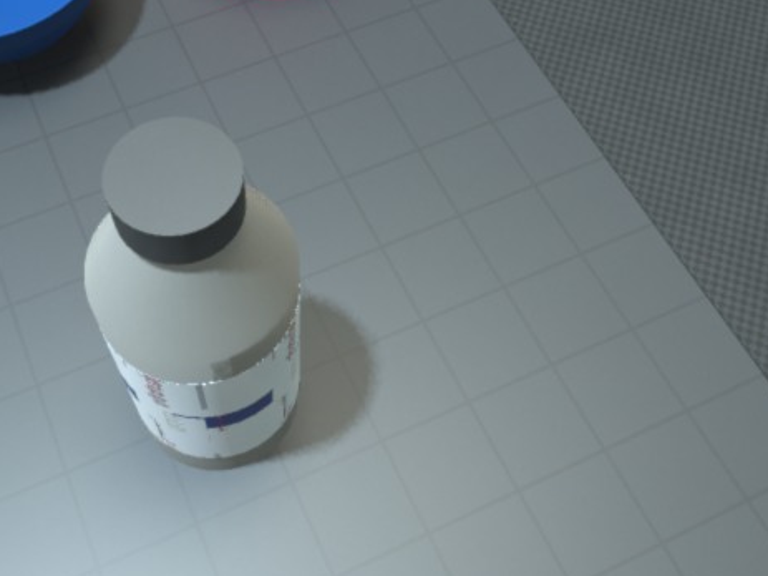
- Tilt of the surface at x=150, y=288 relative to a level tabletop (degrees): 62 degrees
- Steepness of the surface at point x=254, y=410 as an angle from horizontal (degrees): 90 degrees
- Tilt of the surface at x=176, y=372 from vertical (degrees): 0 degrees
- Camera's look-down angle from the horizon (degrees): 63 degrees
